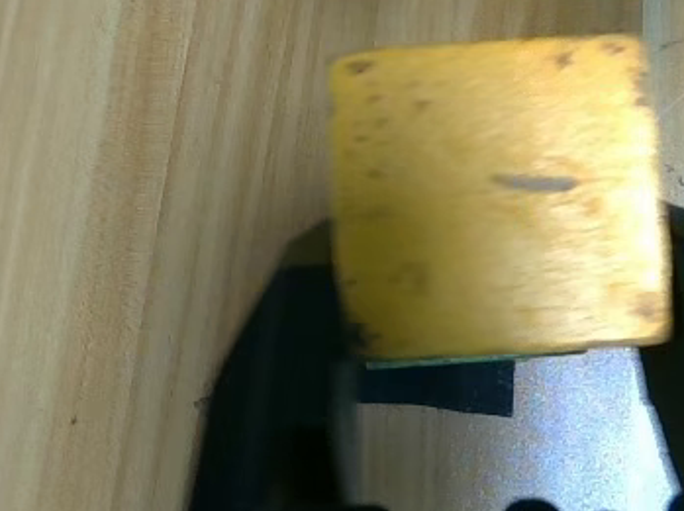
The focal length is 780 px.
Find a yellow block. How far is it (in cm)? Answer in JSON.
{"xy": [502, 228], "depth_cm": 10.3}
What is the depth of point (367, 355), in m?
0.104
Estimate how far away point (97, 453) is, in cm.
22.0
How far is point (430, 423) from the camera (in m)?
0.219
